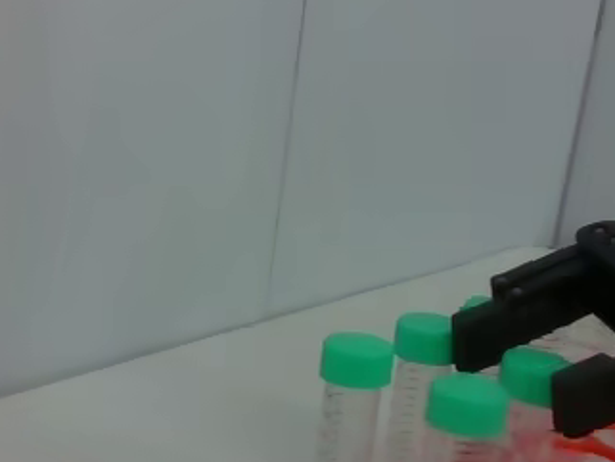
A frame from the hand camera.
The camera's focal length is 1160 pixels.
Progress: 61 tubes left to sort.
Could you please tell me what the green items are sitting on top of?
On top of clear tubes.
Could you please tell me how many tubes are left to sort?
61 tubes.
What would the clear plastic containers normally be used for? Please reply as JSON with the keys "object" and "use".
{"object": "clear plastic tube", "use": "holding and storing liquid or other samples"}
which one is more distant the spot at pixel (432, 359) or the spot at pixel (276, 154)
spot at pixel (276, 154)
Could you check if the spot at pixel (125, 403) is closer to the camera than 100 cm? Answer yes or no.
Yes
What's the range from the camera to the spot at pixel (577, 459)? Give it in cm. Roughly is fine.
46
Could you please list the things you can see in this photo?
There are several clear tubes with green caps, a black gripper, something red at the lower right, a white surface and pale grey panels behind.
